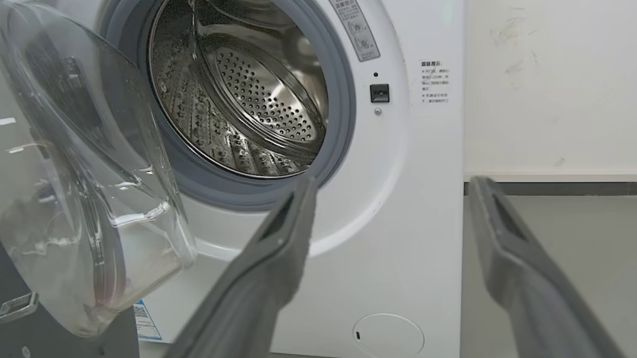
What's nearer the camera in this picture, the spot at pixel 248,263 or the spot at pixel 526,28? the spot at pixel 248,263
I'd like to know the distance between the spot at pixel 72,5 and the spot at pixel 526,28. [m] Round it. 0.85 m
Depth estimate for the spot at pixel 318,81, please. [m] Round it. 0.85 m
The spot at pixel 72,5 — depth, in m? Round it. 0.52 m
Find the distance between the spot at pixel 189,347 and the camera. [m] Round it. 0.07 m
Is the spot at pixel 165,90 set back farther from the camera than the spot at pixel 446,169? yes
